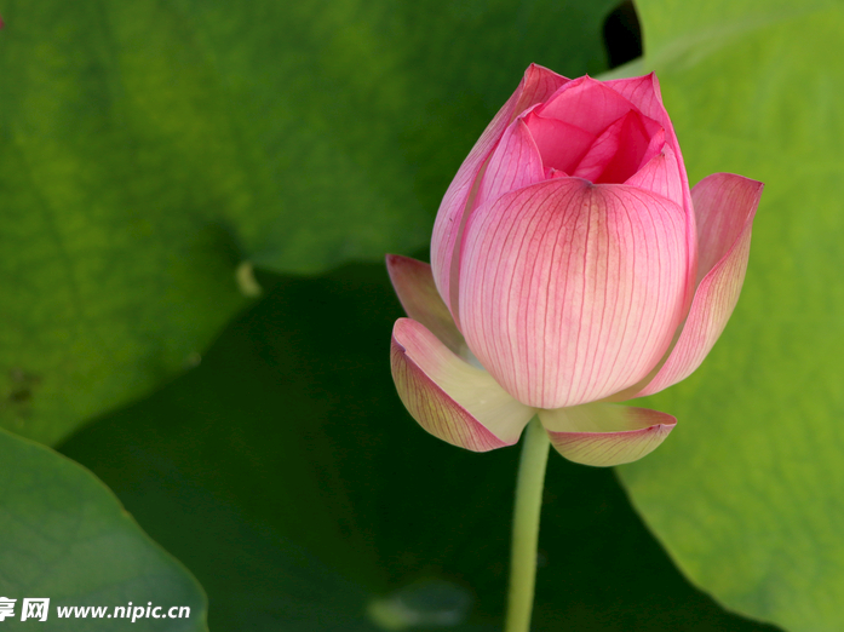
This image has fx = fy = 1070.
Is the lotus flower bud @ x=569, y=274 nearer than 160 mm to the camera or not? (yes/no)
No
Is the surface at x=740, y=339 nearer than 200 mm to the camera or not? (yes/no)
No
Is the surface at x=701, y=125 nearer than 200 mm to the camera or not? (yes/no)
No
